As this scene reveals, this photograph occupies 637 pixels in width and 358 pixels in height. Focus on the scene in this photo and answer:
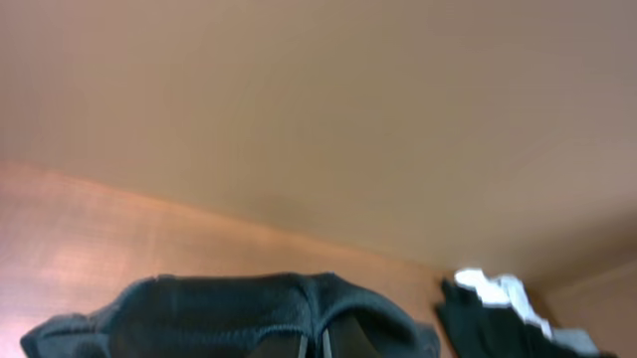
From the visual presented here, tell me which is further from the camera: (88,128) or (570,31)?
(88,128)

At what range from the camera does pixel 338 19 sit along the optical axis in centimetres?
40.8

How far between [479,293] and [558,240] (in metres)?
0.240

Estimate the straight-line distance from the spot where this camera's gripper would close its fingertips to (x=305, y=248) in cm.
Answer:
65.0

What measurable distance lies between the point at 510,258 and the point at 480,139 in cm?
48.2

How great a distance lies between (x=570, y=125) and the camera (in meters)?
0.537

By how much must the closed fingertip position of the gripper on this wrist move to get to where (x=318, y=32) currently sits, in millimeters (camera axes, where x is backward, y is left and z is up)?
(-324, -1, 226)

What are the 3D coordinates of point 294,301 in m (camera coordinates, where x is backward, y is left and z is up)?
(-0.076, 0.006, -0.029)

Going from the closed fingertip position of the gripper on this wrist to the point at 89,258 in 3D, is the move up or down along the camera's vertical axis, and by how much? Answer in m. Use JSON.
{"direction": "down", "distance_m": 0.096}

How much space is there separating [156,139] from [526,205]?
749 mm

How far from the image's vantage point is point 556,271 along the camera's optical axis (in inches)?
36.95

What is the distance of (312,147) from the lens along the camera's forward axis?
0.559m

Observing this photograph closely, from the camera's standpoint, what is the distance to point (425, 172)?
0.610 metres

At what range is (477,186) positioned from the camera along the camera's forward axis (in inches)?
25.34

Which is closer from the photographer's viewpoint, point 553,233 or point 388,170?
point 388,170

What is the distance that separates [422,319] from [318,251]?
284mm

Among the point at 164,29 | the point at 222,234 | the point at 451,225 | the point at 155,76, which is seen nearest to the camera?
the point at 164,29

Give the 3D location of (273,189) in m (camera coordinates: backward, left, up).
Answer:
(-0.636, 0.090, -0.019)

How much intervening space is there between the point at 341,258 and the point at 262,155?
1.094 ft

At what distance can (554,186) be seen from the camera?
0.652 m

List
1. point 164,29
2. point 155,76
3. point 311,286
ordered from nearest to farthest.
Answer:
point 311,286 → point 164,29 → point 155,76

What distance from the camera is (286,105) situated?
1.625 feet

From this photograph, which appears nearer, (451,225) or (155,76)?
(155,76)

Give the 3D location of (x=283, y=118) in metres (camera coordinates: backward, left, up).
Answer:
(-0.514, 0.057, 0.097)

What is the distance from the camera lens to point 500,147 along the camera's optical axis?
56.8 cm

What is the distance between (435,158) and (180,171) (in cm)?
46.7

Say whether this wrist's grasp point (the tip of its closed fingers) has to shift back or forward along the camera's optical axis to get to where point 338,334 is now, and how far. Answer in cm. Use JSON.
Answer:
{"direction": "back", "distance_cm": 3.3}
